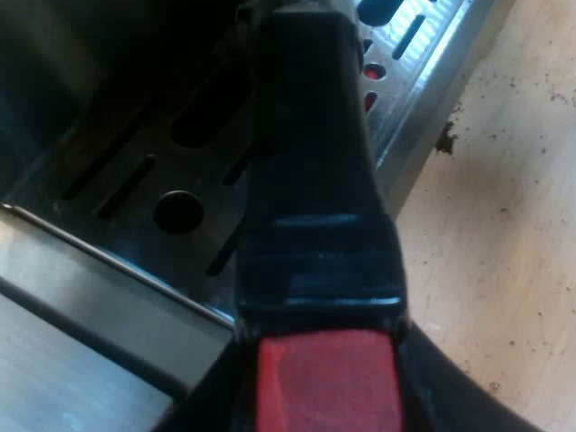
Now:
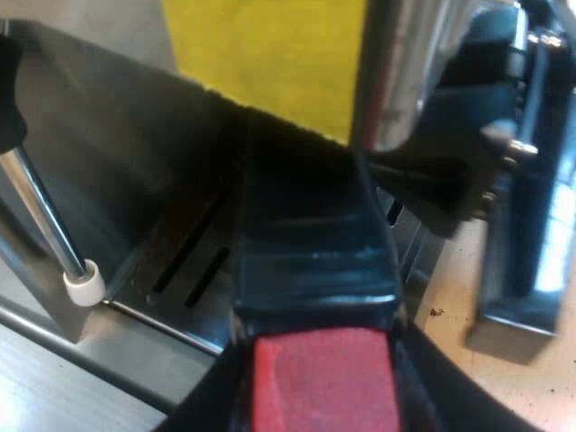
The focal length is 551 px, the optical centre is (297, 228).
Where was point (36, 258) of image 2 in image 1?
out of view
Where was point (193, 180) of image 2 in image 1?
[123, 83]
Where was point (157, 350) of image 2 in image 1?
[60, 263]
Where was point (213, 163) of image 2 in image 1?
[148, 67]
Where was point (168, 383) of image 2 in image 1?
[69, 299]
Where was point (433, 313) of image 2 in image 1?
hidden
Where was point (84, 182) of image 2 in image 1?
out of view
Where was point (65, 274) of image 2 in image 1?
out of view
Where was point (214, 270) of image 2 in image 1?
[136, 181]
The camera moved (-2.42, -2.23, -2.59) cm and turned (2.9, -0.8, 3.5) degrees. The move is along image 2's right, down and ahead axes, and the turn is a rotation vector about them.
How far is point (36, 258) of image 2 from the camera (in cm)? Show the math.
In image 1: out of view, so can't triangulate
Depth ~ 19.0 cm
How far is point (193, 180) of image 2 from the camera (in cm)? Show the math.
In image 1: (123, 83)
Lens distortion: small
Without the rotation = (123, 83) rotated by (-2.9, 0.8, -3.5) degrees = (126, 123)
Shift in x = 126 - 193 = -67 px
Pixels from centre = 126 - 297 = -171 px
Depth = (focal length * move right - pixels from centre * move ahead) / shift = (551 * (-2.42) - (-171) * (-2.59)) / (-67) = (-1333.42 - 442.89) / (-67) = -1776.31 / (-67) = 26.5 cm
